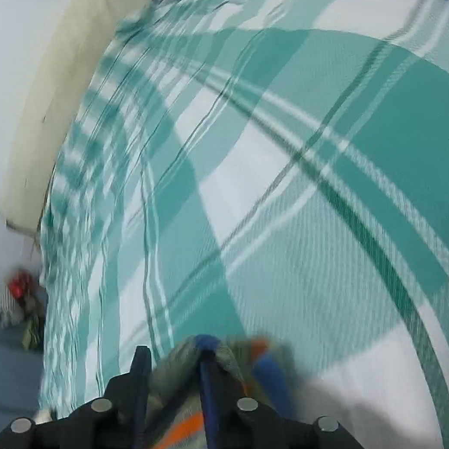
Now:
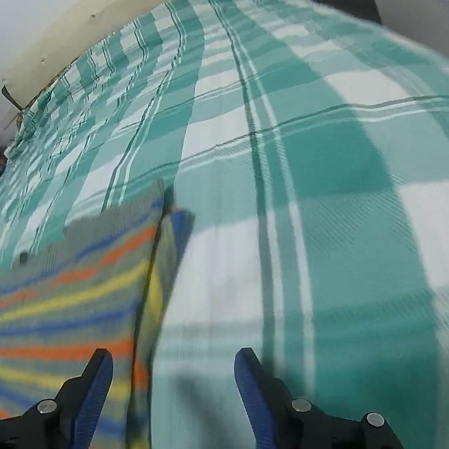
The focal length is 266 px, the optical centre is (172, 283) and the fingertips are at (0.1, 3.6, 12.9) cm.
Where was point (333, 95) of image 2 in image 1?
[352, 37]
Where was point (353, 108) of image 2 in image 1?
[394, 41]
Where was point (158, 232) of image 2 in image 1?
[250, 391]
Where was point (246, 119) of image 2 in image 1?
[270, 138]
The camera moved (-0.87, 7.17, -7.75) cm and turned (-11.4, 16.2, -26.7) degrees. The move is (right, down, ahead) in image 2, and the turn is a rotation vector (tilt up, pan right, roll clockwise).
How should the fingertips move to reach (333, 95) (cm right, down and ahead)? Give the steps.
In image 1: (352, 37)
Lens distortion: too large to triangulate
Depth ≈ 16.2 cm
Right of the camera ≈ 14.6 cm
Down from the camera ≈ -17.1 cm
From the fingertips = (right, down, depth) - fingertips = (14.6, -17.1, 16.2) - (0.1, 3.6, 12.9) = (14.5, -20.7, 3.3) cm
Between the fingers? no
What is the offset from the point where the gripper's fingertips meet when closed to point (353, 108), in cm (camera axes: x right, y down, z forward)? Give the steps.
In image 1: (394, 41)
Lens distortion: too large to triangulate
Depth ≈ 14.4 cm
Right of the camera ≈ 14.8 cm
Down from the camera ≈ -14.4 cm
From the fingertips = (right, down, depth) - fingertips = (14.8, -14.4, 14.4) - (0.1, 3.6, 12.9) = (14.7, -18.0, 1.5) cm
Between the fingers? no
